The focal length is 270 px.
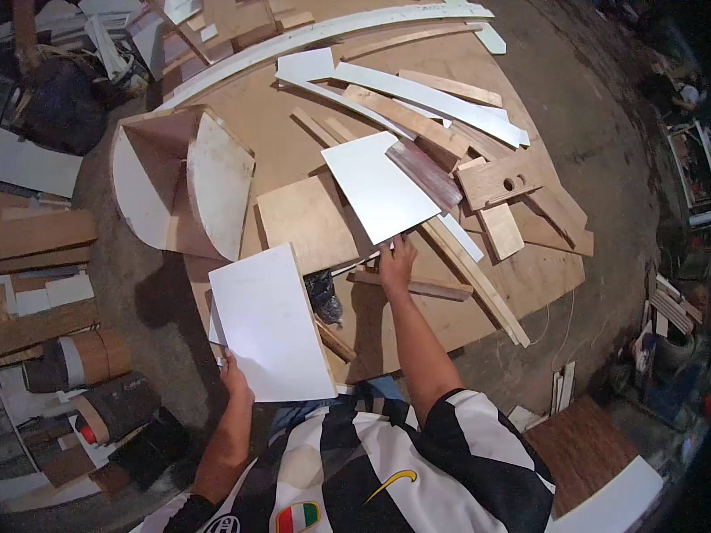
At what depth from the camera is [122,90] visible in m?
1.327

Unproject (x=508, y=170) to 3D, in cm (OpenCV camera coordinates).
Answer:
(44.8, -26.7, 66.1)

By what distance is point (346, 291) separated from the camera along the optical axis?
71.0 cm

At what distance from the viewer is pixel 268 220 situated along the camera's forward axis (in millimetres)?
681

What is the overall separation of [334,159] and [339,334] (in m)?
0.449

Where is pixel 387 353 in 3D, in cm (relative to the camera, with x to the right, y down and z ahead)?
(9.0, 23.3, 70.6)

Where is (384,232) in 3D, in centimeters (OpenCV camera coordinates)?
(6.7, -7.8, 62.8)

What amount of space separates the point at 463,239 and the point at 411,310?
273 mm

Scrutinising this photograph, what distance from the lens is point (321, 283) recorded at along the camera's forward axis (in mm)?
672

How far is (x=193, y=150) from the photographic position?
0.413 metres

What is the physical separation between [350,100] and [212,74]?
0.496 metres

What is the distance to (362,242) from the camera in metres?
0.694

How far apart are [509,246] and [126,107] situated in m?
3.040

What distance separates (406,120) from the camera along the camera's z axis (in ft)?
2.198

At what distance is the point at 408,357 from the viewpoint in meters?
0.493

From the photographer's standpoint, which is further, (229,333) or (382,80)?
(382,80)

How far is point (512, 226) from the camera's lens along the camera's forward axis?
0.664m

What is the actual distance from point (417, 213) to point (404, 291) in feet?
0.666

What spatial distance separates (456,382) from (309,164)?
0.639 meters
